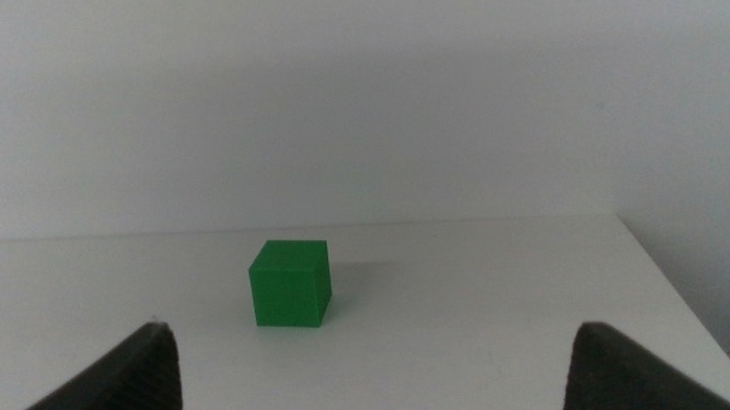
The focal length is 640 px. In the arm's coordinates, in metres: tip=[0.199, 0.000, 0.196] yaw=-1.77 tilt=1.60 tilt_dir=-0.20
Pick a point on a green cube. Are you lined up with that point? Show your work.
Green cube: pixel (290, 283)
Going straight down, the gripper lands: below the picture
Offset right in the picture ≈ -0.055 m
Offset up in the picture ≈ 0.332 m
Picture right, in the arm's axes = (cos(yaw), sin(yaw)) = (cos(-1.77), sin(-1.77)) = (-0.198, -0.980)
Picture up, in the arm's axes = (-sin(yaw), cos(yaw)) = (0.980, -0.198)
Move = offset right × picture right + offset up × picture up = -0.055 × (-0.198, -0.980) + 0.332 × (0.980, -0.198) = (0.336, -0.012) m
New position = tip + move = (0.199, 0.000) + (0.336, -0.012) = (0.535, -0.012) m
Distance to move = √(0.336² + (-0.012)²) = 0.336 m
Lined up (within 0.02 m)? 0.336 ≥ 0.02, so no
